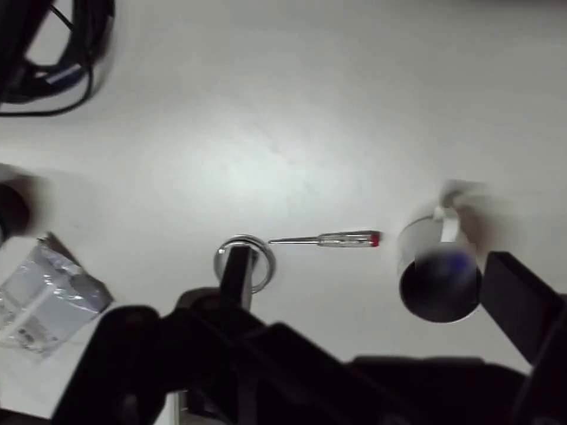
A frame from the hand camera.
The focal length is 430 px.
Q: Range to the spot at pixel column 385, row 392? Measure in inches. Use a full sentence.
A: The spot at pixel column 385, row 392 lies at roughly 3.0 in from the camera.
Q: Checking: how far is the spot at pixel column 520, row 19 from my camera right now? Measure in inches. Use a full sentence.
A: In this image, the depth of the spot at pixel column 520, row 19 is roughly 16.9 in.
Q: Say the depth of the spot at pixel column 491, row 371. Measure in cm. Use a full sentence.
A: The spot at pixel column 491, row 371 appears at a camera distance of 9.4 cm.
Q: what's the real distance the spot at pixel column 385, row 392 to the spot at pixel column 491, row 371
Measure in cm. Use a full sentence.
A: Measured point to point, the spot at pixel column 385, row 392 and the spot at pixel column 491, row 371 are 3.3 cm apart.
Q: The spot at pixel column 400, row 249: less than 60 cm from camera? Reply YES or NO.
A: YES.
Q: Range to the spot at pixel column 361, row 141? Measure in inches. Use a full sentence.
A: The distance from the camera to the spot at pixel column 361, row 141 is 19.6 in.
